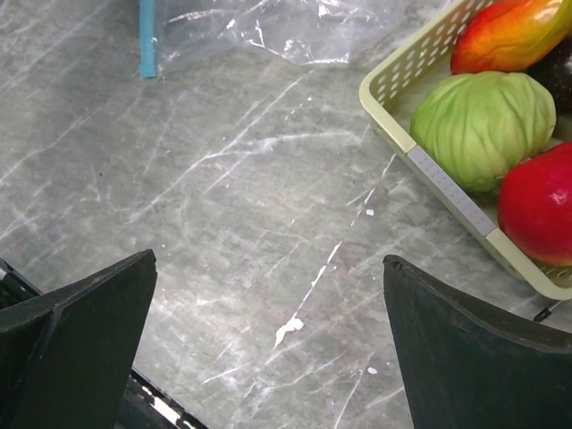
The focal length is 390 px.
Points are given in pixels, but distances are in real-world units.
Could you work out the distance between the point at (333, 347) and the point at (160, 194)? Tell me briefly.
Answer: They're about 23.0 cm apart.
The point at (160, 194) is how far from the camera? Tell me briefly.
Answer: Depth: 40.2 cm.
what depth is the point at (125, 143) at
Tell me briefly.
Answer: 41.7 cm.
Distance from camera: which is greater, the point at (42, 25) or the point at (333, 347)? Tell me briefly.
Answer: The point at (42, 25) is the farther one.
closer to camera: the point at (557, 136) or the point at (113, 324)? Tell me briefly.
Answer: Pretty sure it's the point at (113, 324).
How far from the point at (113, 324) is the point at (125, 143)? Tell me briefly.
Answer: About 34.5 cm.
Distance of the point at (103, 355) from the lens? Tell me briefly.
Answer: 10.8 cm from the camera.
